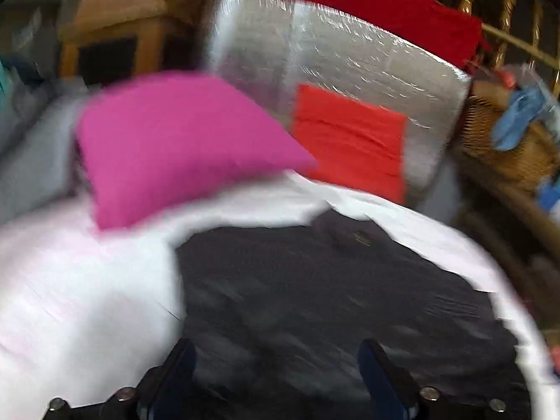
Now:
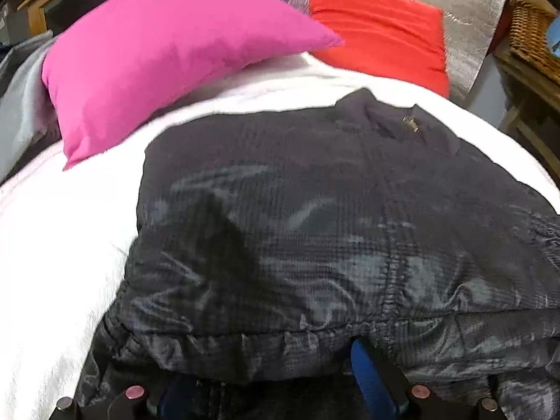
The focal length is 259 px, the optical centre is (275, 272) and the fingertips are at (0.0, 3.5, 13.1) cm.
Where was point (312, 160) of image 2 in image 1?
[291, 278]
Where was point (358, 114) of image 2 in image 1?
[325, 233]
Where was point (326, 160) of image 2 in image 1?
[302, 276]
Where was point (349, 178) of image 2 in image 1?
[315, 291]
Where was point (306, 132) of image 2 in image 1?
[288, 251]
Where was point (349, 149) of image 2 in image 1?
[317, 266]
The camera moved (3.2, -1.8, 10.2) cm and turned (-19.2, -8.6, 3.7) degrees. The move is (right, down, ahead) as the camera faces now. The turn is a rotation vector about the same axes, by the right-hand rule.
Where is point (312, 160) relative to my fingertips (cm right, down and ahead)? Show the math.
In image 1: (291, 278)
Lens distortion: too large to triangulate
Estimated depth: about 14.8 cm
Right of the camera: about 2.3 cm
Down from the camera: about -6.8 cm
Offset = (right, down, depth) - fingertips = (2.3, -6.8, 14.8) - (0.0, 3.5, 13.1) = (2.3, -10.3, 1.7) cm
Would the fingertips close on that exact spot? no
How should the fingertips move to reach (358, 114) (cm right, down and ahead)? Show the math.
In image 1: (325, 233)
Lens distortion: too large to triangulate
Estimated depth: about 23.8 cm
Right of the camera: about 9.2 cm
Down from the camera: about -17.4 cm
Offset = (right, down, depth) - fingertips = (9.2, -17.4, 23.8) - (0.0, 3.5, 13.1) = (9.2, -20.9, 10.7) cm
Would the fingertips close on that exact spot? no
